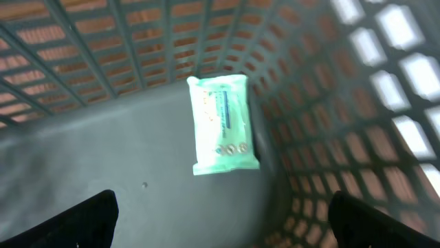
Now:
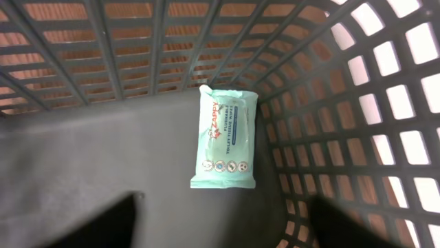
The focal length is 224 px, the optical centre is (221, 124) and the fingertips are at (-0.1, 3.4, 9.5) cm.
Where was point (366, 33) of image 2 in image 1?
out of view
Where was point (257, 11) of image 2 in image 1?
out of view
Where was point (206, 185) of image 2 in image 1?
[209, 171]
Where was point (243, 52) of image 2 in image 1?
[216, 32]
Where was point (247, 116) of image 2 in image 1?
[237, 99]
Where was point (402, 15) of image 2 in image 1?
out of view
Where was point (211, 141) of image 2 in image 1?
[206, 128]
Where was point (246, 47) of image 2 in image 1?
[217, 27]
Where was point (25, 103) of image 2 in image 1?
[30, 109]
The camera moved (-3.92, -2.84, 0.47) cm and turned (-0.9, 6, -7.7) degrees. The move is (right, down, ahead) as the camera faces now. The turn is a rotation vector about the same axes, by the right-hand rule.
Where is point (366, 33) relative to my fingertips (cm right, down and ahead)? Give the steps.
Match in image 1: out of view, so can't triangulate
Depth by eye ≈ 17.5 cm
Right of the camera ≈ 11.5 cm
Down from the camera ≈ -7.2 cm
From the fingertips = (right, down, depth) − fingertips = (11.5, -7.2, 17.5) − (-0.1, 3.4, 9.5) = (11.6, -10.6, 8.0) cm
Between the fingers? no
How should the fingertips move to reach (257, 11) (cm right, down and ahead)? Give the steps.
Match in image 1: out of view, so can't triangulate
Depth by eye ≈ 16.6 cm
Right of the camera = (x − centre x) × depth / focal length = (257 − 221) × 16.6 / 224 = 2.7 cm
Down from the camera = (y − centre y) × depth / focal length = (11 − 124) × 16.6 / 224 = -8.4 cm
From the fingertips = (right, down, depth) − fingertips = (2.7, -8.4, 16.6) − (-0.1, 3.4, 9.5) = (2.8, -11.8, 7.1) cm
Between the fingers? no
